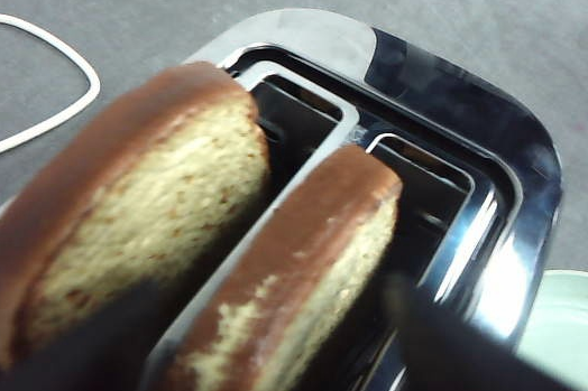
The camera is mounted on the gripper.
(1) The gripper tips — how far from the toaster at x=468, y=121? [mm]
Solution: roughly 116 millimeters
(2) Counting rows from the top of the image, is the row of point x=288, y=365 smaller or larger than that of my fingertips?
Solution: The row number is larger for point x=288, y=365.
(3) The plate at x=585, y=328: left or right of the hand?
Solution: Right, I think.
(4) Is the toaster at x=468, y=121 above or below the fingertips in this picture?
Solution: In the picture, the toaster at x=468, y=121 is above the fingertips.
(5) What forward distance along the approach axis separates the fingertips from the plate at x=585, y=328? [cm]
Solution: Around 18.3 centimeters to go.
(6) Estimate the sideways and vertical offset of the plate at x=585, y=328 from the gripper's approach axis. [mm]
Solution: It's 210 millimeters to the right and 155 millimeters down in the gripper's frame.
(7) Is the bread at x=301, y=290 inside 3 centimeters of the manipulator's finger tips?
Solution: Yes.
